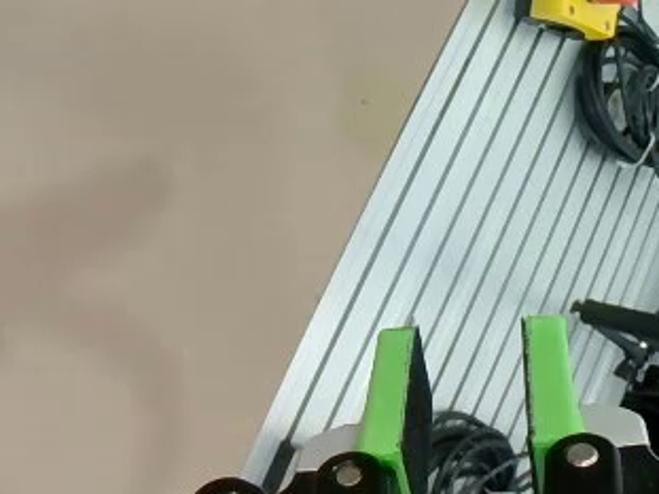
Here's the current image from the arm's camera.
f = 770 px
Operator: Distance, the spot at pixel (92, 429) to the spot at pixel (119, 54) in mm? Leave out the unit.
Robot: 175
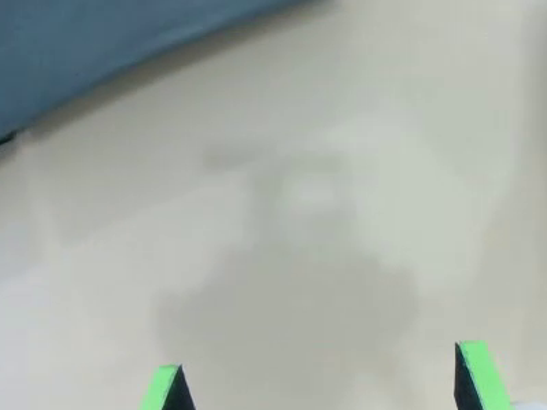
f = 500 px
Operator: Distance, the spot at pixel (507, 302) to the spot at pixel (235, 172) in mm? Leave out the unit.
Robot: 198
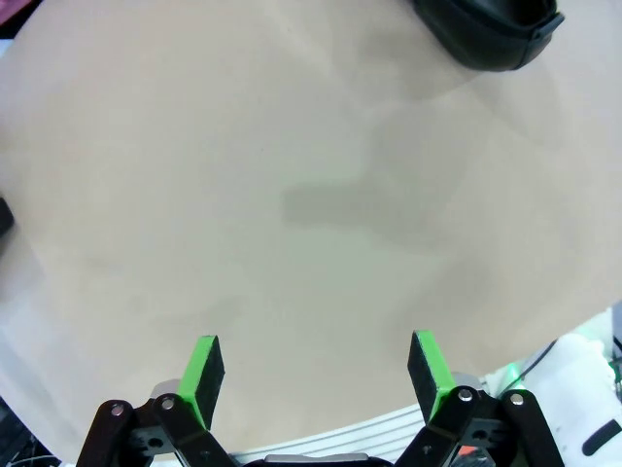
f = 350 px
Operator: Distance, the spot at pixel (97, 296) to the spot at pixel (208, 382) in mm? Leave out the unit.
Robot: 318
